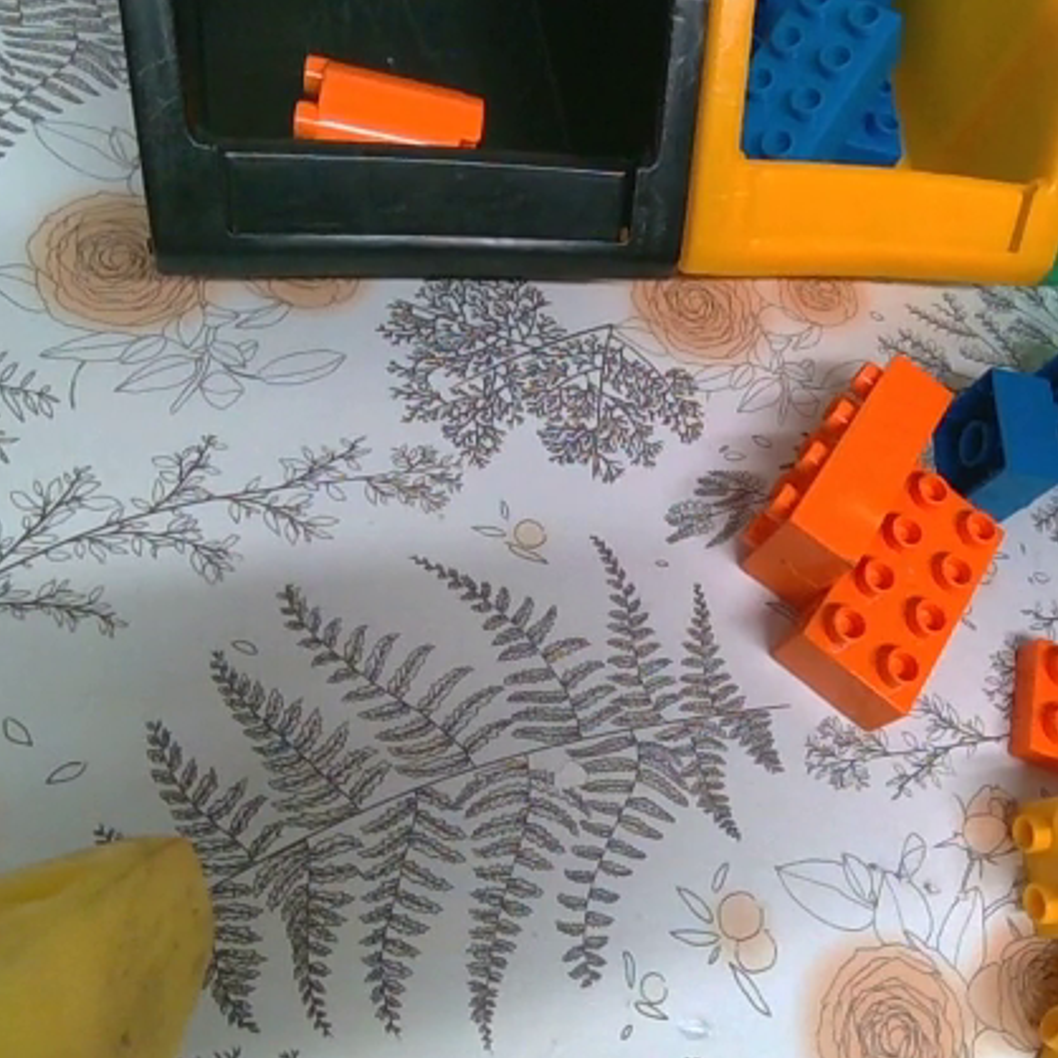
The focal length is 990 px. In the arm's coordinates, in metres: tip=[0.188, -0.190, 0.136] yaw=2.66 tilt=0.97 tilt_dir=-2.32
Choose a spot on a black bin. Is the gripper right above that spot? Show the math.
Black bin: at (563, 13)
Going straight down, the gripper lands at: (478, 948)
Gap right in the picture: about 0.001 m
Gap up in the picture: about 0.255 m
Picture right, in the arm's axes = (cos(yaw), sin(yaw)) = (cos(2.66), sin(2.66)) = (-0.886, 0.463)
Picture up, in the arm's axes = (-sin(yaw), cos(yaw)) = (-0.463, -0.886)
Move = gap right * picture right + gap up * picture up = 0.001 * (-0.886, 0.463) + 0.255 * (-0.463, -0.886) = (-0.119, -0.225) m
Target = tip + move = (0.188, -0.190) + (-0.119, -0.225) = (0.069, -0.415) m
Distance to move = sqrt((-0.119)^2 + (-0.225)^2) = 0.255 m
Lined up (within 0.02 m)? 0.255 >= 0.02, so no
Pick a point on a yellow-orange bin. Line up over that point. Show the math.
Yellow-orange bin: at (1008, 44)
Going straight down, the gripper lands at: (478, 948)
Gap right in the picture: about 0.126 m
Gap up in the picture: about 0.243 m
Picture right, in the arm's axes = (cos(yaw), sin(yaw)) = (cos(2.66), sin(2.66)) = (-0.886, 0.463)
Picture up, in the arm's axes = (-sin(yaw), cos(yaw)) = (-0.463, -0.886)
Move = gap right * picture right + gap up * picture up = 0.126 * (-0.886, 0.463) + 0.243 * (-0.463, -0.886) = (-0.224, -0.157) m
Target = tip + move = (0.188, -0.190) + (-0.224, -0.157) = (-0.036, -0.347) m
Distance to move = sqrt((-0.224)^2 + (-0.157)^2) = 0.274 m
Lined up to begin with (within 0.02 m)? 0.274 >= 0.02, so no
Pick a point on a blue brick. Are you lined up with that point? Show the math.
Blue brick: at (998, 449)
Going straight down, the gripper lands at: (478, 948)
Gap right in the picture: about 0.125 m
Gap up in the picture: about 0.123 m
Picture right, in the arm's axes = (cos(yaw), sin(yaw)) = (cos(2.66), sin(2.66)) = (-0.886, 0.463)
Picture up, in the arm's axes = (-sin(yaw), cos(yaw)) = (-0.463, -0.886)
Move = gap right * picture right + gap up * picture up = 0.125 * (-0.886, 0.463) + 0.123 * (-0.463, -0.886) = (-0.168, -0.051) m
Target = tip + move = (0.188, -0.190) + (-0.168, -0.051) = (0.020, -0.241) m
Distance to move = sqrt((-0.168)^2 + (-0.051)^2) = 0.176 m
Lined up (within 0.02 m)? 0.176 >= 0.02, so no
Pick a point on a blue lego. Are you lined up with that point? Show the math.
Blue lego: at (874, 145)
Going straight down, the gripper lands at: (478, 948)
Gap right in the picture: about 0.098 m
Gap up in the picture: about 0.225 m
Picture right, in the arm's axes = (cos(yaw), sin(yaw)) = (cos(2.66), sin(2.66)) = (-0.886, 0.463)
Picture up, in the arm's axes = (-sin(yaw), cos(yaw)) = (-0.463, -0.886)
Move = gap right * picture right + gap up * picture up = 0.098 * (-0.886, 0.463) + 0.225 * (-0.463, -0.886) = (-0.191, -0.154) m
Target = tip + move = (0.188, -0.190) + (-0.191, -0.154) = (-0.003, -0.344) m
Distance to move = sqrt((-0.191)^2 + (-0.154)^2) = 0.245 m
Lined up (within 0.02 m)? 0.245 >= 0.02, so no
